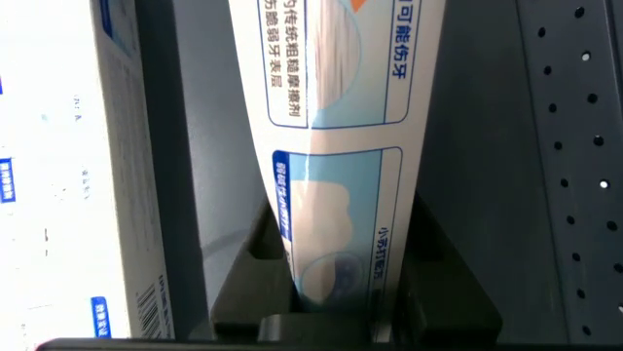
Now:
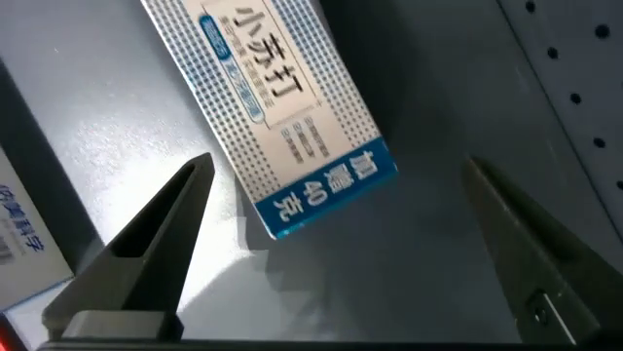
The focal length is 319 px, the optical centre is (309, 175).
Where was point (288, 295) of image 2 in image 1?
out of view
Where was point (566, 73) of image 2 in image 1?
[583, 310]
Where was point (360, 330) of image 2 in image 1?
out of view
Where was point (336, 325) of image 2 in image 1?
out of view
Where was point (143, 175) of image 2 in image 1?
hidden
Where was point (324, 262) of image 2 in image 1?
out of view
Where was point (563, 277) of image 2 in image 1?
on the gripper
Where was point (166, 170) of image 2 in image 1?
hidden
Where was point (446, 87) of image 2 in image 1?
[499, 286]
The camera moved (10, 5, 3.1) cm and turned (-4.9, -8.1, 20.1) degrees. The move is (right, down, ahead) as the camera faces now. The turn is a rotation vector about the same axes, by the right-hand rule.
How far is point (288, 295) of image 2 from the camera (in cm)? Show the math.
Match in image 1: out of view, so can't triangulate
Depth ≈ 16.1 cm
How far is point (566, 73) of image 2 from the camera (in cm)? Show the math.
Match in image 1: (583, 310)
Lens distortion: small
With the camera's turn undone = (583, 310) rotated by (4.9, 8.1, -20.1) degrees = (696, 175)
Shift in x = 696 − 566 = 130 px
Pixels from centre = 696 − 309 = 387 px
Depth = (focal length × move right − pixels from centre × move ahead) ÷ shift = (319 × 10 − 387 × 3.1) ÷ 130 = (3190 − 1199.7) ÷ 130 = 1990.3 ÷ 130 = 15.3 cm
